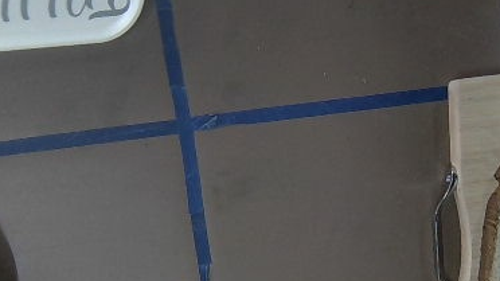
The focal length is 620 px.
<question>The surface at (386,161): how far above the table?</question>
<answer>0.0 centimeters.</answer>
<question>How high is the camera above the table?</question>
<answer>43.9 centimeters.</answer>
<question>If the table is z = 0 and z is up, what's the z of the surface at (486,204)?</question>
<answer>1.5 centimeters.</answer>
